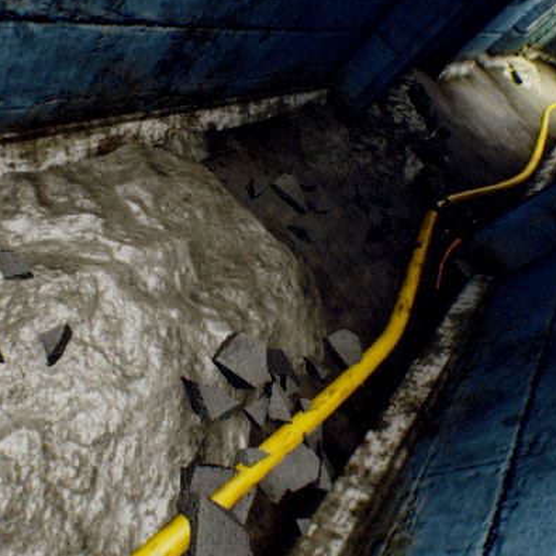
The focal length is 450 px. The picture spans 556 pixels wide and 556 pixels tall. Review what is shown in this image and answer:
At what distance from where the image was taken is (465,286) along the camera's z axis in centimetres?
304

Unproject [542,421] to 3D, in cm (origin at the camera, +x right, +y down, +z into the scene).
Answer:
(74, 39, 148)

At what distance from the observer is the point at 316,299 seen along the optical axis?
2.16 meters

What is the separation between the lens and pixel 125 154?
1.81 metres

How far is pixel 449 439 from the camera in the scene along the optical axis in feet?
5.62

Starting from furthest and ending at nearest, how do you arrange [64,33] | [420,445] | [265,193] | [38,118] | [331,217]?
[331,217], [265,193], [420,445], [38,118], [64,33]

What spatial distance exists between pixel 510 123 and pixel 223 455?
6.31 metres

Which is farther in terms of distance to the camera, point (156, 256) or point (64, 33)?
point (156, 256)

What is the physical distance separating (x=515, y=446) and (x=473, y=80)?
6.29 metres

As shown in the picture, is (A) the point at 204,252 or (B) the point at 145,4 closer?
(B) the point at 145,4

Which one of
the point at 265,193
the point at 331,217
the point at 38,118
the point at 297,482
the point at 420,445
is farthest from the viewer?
the point at 331,217

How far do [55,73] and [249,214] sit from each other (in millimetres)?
1004

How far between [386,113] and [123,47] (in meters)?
2.75

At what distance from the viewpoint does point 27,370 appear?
3.93 ft

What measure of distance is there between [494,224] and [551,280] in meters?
0.62

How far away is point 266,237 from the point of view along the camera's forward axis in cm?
203

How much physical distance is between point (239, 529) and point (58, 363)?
0.74 metres

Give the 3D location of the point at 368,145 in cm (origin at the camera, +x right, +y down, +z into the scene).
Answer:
(63, -97, 326)

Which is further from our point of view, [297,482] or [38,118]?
[297,482]

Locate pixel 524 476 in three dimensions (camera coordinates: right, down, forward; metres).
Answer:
(0.60, 0.48, 1.32)

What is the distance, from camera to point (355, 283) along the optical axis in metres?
2.44

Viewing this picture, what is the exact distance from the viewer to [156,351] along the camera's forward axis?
56.2 inches

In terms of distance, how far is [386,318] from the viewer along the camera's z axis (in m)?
2.45
